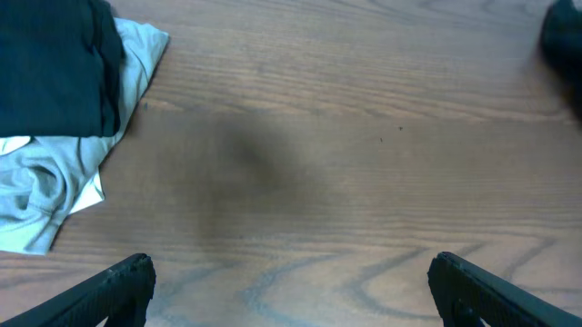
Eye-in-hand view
Input: Does the garment seen at (49,168) lie on the left-hand or right-hand side of the gripper? Reply in plain English.
Output: To grasp the garment seen at (49,168), the jaws have to slide left.
Input: How far should I advance the hand so its fingertips are level with the garment seen at (49,168)? Reply in plain English.
Output: The approach depth from the fingertips to the garment seen at (49,168) is about 0.159m.
